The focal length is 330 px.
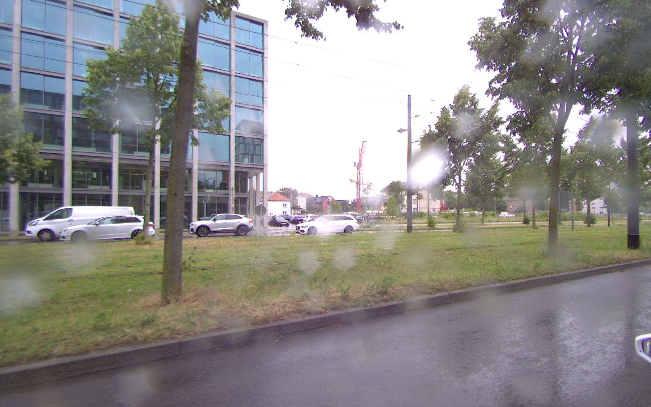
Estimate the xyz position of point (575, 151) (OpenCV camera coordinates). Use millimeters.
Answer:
(24993, -5329, 33682)

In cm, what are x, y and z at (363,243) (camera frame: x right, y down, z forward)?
(142, 142, 1316)

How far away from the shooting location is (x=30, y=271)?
723 cm

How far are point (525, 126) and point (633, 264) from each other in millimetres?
4544

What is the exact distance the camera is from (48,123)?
30917mm

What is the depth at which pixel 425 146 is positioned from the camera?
24207mm

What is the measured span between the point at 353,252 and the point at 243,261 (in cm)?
349

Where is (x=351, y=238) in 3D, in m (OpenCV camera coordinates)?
(1.15, 1.50, 16.09)

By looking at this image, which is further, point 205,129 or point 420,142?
point 420,142

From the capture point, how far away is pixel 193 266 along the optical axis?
8094 mm

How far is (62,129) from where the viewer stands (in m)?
31.1

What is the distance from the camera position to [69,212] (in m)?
19.2

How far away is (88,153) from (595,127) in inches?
1979

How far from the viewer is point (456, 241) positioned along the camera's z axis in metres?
14.0

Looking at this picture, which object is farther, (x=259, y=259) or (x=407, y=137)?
(x=407, y=137)

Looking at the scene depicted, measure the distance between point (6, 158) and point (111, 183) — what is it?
12718 mm

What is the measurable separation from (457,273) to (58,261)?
32.0 feet

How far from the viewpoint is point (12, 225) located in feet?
96.2

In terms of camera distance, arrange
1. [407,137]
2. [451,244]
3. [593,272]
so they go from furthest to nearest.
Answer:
1. [407,137]
2. [451,244]
3. [593,272]

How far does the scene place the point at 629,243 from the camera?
12057 millimetres

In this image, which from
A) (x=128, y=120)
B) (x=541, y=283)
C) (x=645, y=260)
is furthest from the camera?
(x=128, y=120)

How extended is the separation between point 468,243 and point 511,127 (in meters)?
4.82

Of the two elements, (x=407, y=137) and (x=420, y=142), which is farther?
(x=420, y=142)
